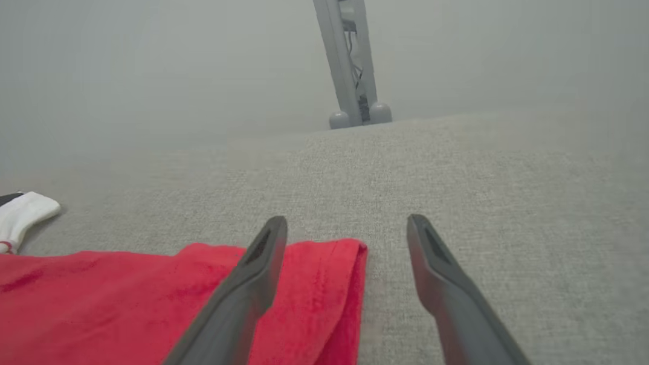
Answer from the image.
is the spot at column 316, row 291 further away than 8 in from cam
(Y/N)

N

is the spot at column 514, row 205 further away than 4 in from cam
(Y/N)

Y

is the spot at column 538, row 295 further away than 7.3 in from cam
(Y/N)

N

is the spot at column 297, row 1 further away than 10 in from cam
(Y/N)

Y

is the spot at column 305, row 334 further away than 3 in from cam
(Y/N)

Y

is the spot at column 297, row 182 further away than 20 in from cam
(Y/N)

N

